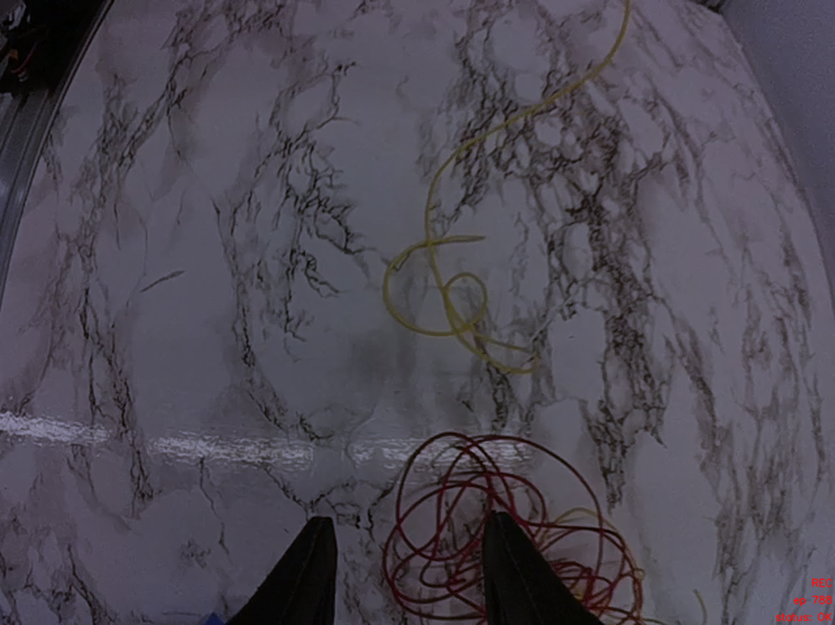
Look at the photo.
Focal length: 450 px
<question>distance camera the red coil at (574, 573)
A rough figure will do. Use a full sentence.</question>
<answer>The red coil at (574, 573) lies at roughly 9 inches from the camera.</answer>
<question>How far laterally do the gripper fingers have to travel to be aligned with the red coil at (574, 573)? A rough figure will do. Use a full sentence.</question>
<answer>With respect to the gripper tips, the lateral displacement of the red coil at (574, 573) is 4 inches to the right.</answer>
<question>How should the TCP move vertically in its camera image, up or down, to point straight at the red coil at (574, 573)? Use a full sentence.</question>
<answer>Per the wrist feed, pointing the jaws at the red coil at (574, 573) needs a move down.</answer>
